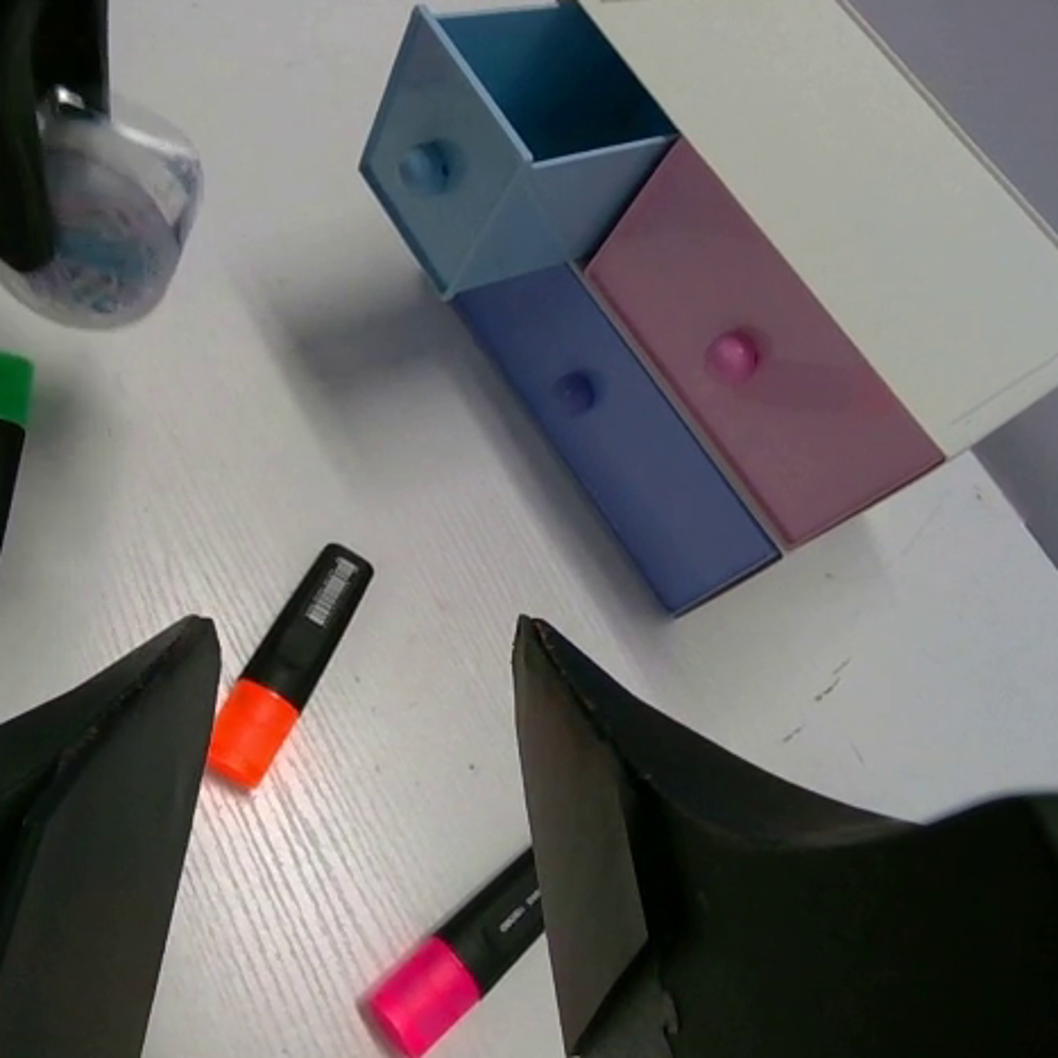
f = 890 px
Question: Next: overall length of the orange highlighter at pixel (257, 719). I need it in cm. Roughly is fine. Reply in plain English.
Answer: Lengthwise, the orange highlighter at pixel (257, 719) comes in at around 10 centimeters.

Question: How about the orange highlighter at pixel (257, 719), does it exceed 6 centimeters across?
Answer: no

Question: How much distance separates the camera from the drawer knob at pixel (730, 356), in cm? Roughly is fine. Reply in plain English.
Answer: The camera sees the drawer knob at pixel (730, 356) at a depth of 34 centimeters.

